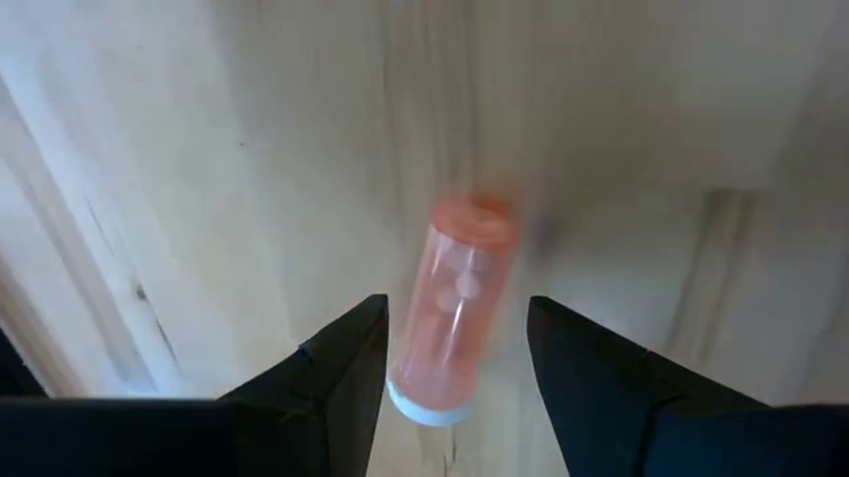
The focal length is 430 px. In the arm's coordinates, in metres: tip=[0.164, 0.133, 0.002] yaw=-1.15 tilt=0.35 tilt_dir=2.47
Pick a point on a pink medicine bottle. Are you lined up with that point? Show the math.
Pink medicine bottle: pixel (472, 233)
Where the gripper would land: (466, 316)
Offset right in the picture ≈ 0.000 m
Offset up in the picture ≈ 0.022 m
Picture right, in the arm's axes = (cos(yaw), sin(yaw)) = (cos(-1.15), sin(-1.15)) = (0.408, -0.913)
Picture up, in the arm's axes = (-sin(yaw), cos(yaw)) = (0.913, 0.408)
Move = offset right × picture right + offset up × picture up = 0.000 × (0.408, -0.913) + 0.022 × (0.913, 0.408) = (0.020, 0.009) m
Target = tip + move = (0.164, 0.133) + (0.020, 0.009) = (0.184, 0.142) m
Length of the move = √(0.020² + 0.009²) = 0.022 m
Lined up (within 0.02 m)? 0.022 ≥ 0.02, so no
